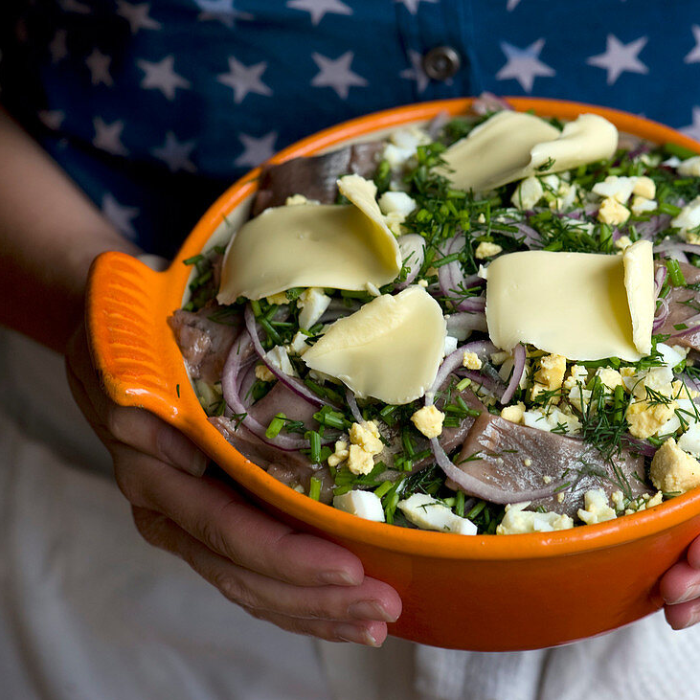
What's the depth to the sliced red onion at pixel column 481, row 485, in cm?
38.3cm
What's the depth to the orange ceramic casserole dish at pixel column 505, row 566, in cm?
36.8cm
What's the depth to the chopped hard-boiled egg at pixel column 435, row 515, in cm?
37.4cm
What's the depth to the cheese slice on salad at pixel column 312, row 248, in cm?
42.0cm
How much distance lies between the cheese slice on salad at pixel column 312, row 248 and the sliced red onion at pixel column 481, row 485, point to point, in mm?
104mm
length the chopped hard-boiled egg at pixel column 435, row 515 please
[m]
0.026m
